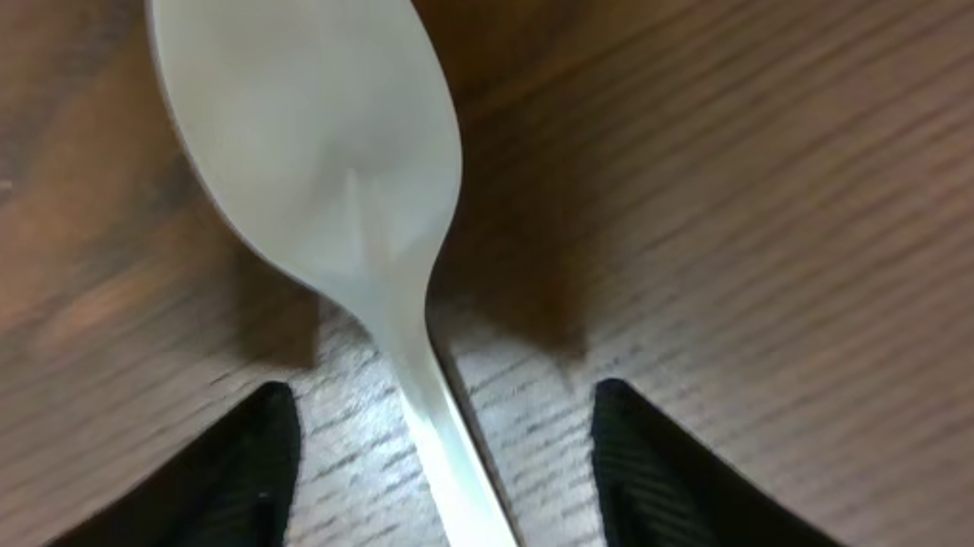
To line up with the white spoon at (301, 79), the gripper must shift left.
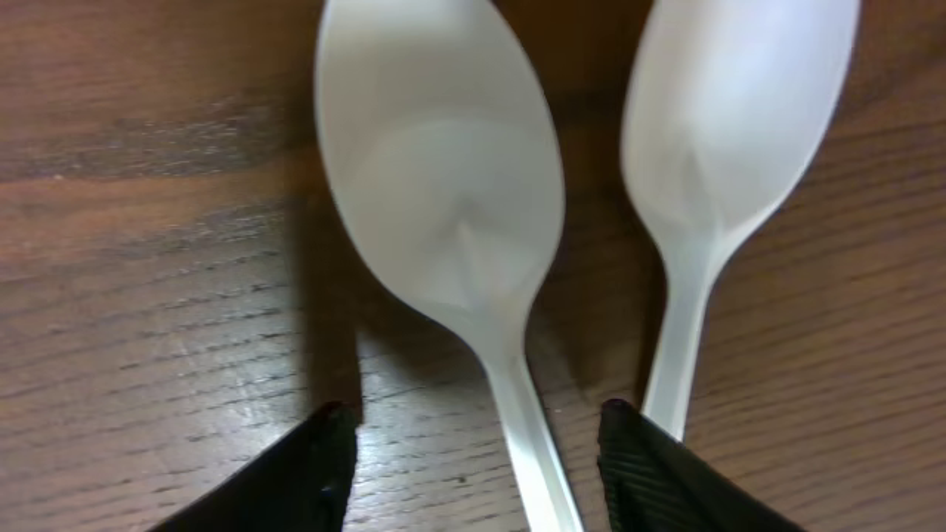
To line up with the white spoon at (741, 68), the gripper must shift right.
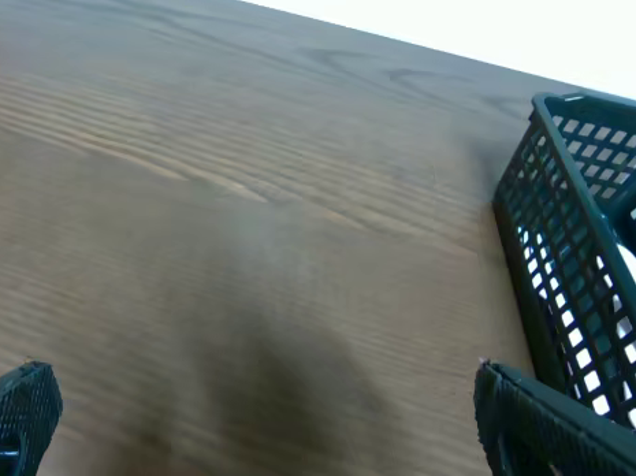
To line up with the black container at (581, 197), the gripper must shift right.
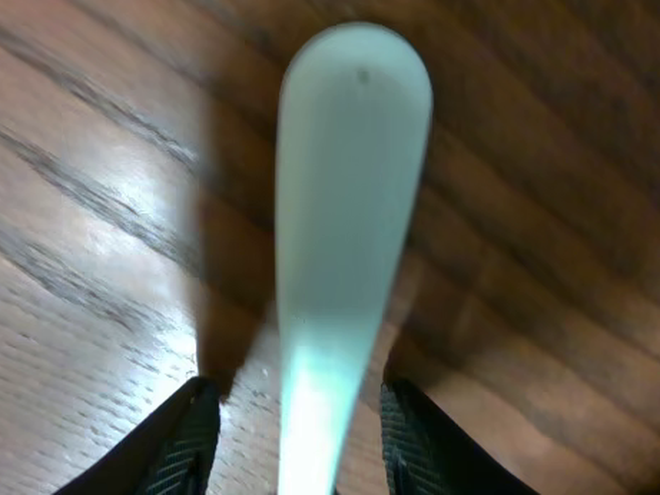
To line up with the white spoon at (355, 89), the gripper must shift right.
